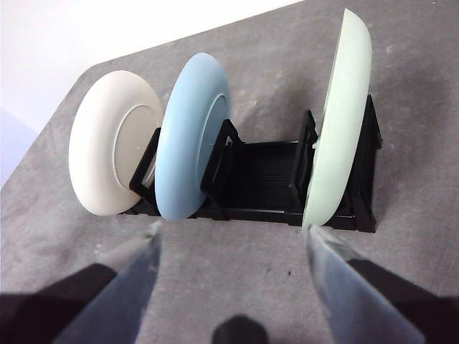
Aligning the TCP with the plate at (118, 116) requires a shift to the left.
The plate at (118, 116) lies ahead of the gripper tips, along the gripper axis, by 27.4 cm.
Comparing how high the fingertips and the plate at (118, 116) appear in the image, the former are lower.
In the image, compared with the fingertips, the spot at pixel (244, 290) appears lower.
